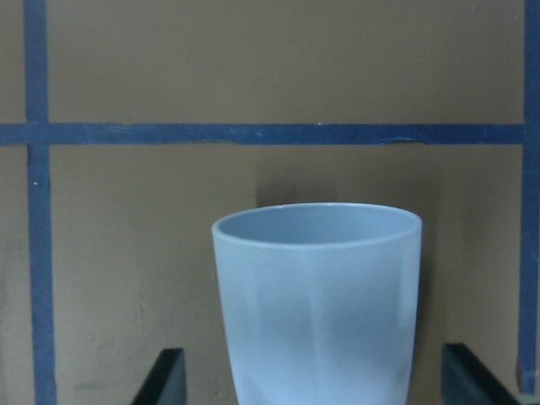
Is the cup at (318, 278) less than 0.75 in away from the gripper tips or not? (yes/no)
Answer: No.
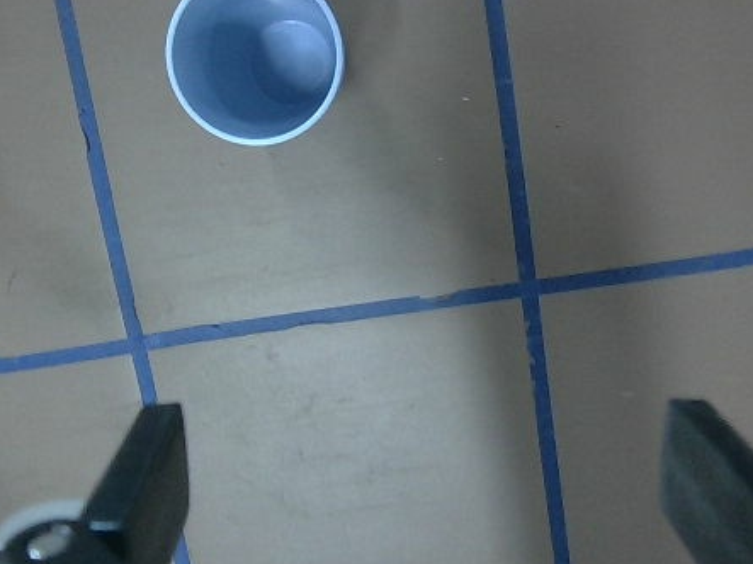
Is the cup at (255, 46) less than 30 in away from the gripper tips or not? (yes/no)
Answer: Yes.
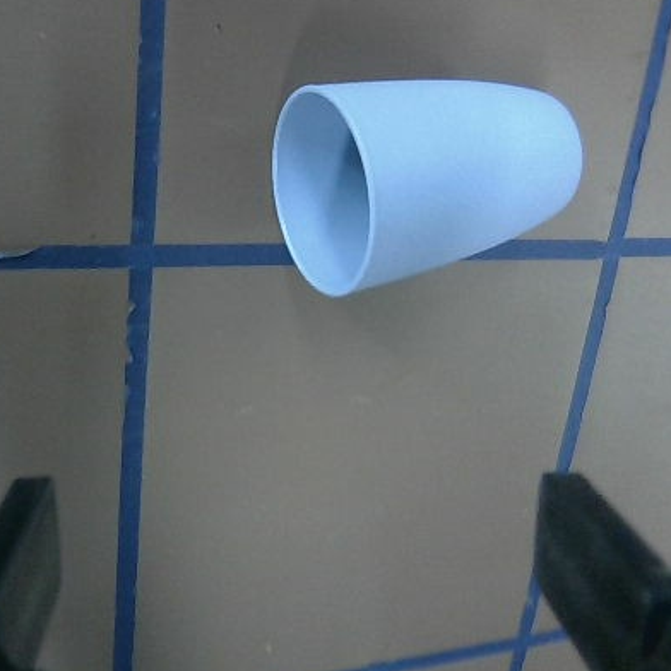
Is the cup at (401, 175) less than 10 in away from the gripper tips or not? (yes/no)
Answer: Yes.
